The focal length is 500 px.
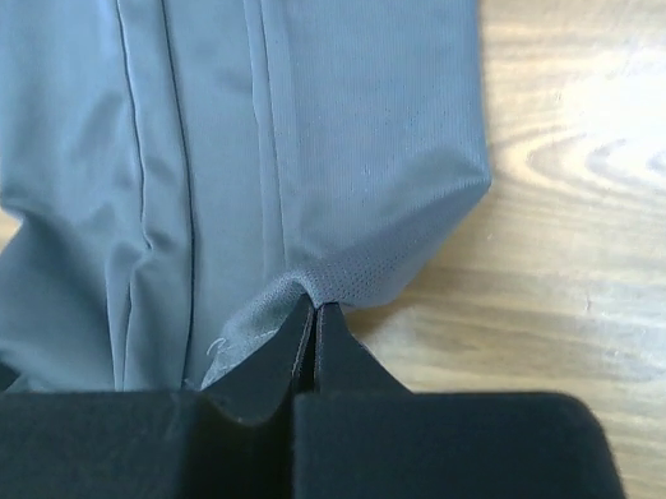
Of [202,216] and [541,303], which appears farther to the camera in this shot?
[202,216]

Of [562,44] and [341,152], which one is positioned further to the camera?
[341,152]

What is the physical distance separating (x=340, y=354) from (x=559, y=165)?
12.7 cm

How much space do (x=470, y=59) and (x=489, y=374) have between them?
0.123 m

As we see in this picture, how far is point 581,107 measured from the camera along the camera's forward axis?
0.581ft

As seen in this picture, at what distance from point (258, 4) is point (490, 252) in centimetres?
14.3

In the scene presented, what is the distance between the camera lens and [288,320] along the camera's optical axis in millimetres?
123

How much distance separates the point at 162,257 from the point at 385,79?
0.426 ft

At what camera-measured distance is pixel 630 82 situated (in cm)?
17.1

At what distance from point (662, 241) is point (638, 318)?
0.029 meters

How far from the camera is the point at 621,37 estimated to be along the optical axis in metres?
0.170

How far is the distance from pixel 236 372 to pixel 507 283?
13.3 centimetres

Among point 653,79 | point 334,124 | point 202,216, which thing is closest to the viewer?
point 653,79

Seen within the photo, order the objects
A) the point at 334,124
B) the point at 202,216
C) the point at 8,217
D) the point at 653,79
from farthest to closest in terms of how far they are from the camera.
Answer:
the point at 8,217, the point at 202,216, the point at 334,124, the point at 653,79

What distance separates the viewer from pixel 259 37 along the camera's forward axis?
8.49 inches

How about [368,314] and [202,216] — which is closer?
[368,314]

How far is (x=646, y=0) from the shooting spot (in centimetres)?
16.7

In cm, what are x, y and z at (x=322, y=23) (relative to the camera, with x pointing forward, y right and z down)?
(20.5, -0.4, -9.4)

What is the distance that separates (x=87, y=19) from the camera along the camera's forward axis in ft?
0.802

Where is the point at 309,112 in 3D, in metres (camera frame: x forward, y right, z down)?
(0.211, -0.010, -0.058)

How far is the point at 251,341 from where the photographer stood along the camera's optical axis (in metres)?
0.181

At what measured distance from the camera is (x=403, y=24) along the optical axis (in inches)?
7.65

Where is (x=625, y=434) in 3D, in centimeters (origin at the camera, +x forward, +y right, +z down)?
(18.5, 10.9, 6.9)
